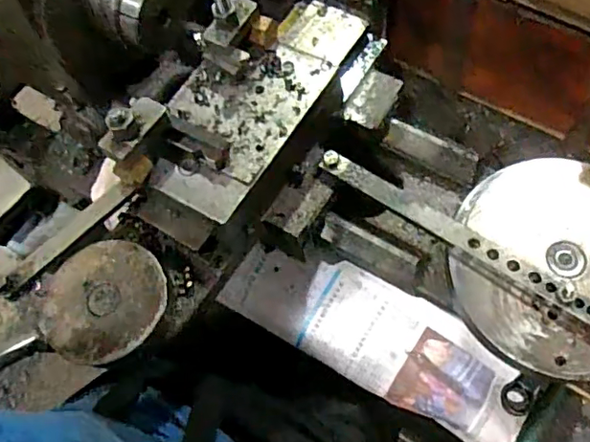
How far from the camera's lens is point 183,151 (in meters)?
0.458

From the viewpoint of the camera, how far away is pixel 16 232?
2.426 feet

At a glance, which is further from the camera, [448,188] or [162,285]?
[448,188]

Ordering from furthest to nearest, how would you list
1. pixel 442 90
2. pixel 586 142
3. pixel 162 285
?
pixel 442 90 > pixel 586 142 > pixel 162 285

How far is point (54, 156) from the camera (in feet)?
2.381

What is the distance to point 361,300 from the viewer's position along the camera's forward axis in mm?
568

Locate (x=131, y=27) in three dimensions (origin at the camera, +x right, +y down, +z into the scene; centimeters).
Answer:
(-14.4, -17.1, 49.9)

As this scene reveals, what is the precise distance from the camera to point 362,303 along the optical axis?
1.862 ft

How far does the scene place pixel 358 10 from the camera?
0.570m

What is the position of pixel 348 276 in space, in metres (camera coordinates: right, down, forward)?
(0.055, 0.057, 0.572)

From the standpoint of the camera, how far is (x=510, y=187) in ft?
1.571

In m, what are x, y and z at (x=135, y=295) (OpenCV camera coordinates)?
(-0.126, 0.059, 0.449)

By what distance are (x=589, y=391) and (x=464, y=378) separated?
0.123 metres

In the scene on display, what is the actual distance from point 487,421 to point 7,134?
0.681 m

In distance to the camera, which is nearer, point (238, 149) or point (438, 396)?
point (238, 149)

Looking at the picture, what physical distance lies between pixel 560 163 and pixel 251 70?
0.289m

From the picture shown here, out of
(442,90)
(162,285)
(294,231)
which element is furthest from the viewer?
(442,90)

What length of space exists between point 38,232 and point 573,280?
0.636 m

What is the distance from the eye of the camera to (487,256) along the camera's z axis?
44.7cm

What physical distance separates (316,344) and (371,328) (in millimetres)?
63

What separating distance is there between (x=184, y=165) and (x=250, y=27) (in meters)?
0.137

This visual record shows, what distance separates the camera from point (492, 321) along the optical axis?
1.411ft
